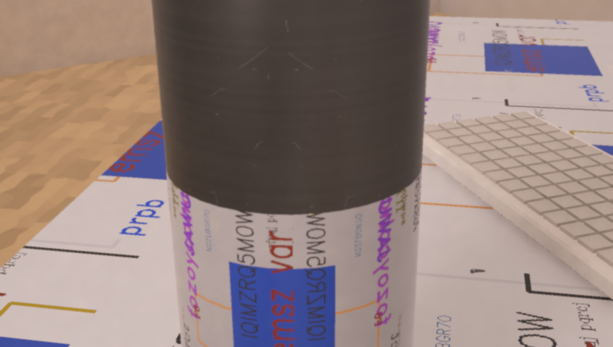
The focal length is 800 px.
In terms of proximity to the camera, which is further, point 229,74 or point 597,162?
point 597,162

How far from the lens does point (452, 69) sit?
940 millimetres

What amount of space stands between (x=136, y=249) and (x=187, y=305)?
0.278 meters

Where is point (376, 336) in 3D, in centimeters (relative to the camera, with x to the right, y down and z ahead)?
(2.3, 5.4, 26.4)

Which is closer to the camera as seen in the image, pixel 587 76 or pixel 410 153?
pixel 410 153

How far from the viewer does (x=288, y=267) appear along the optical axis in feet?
0.798

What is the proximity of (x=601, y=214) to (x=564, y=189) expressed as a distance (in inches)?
1.61

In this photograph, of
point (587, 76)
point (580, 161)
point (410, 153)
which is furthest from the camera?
point (587, 76)

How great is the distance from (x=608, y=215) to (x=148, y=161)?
1.222ft

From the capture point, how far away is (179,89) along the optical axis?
237 millimetres

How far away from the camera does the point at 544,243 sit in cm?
53.2

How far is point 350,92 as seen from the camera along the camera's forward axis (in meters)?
0.225

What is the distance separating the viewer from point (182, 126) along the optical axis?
0.241m

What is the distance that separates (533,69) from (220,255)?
75.9 centimetres

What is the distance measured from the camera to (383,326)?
0.869 feet

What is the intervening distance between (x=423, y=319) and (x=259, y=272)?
23.6cm

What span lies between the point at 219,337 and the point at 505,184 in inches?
14.79

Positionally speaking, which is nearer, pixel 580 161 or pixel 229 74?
pixel 229 74

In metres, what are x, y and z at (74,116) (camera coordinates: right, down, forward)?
(-0.809, -0.198, 2.771)

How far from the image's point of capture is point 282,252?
241 millimetres

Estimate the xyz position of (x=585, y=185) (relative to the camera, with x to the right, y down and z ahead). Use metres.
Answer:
(0.207, 0.009, 0.588)

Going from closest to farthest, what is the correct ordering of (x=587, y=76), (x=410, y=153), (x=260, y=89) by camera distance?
(x=260, y=89) < (x=410, y=153) < (x=587, y=76)

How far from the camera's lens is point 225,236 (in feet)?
0.804
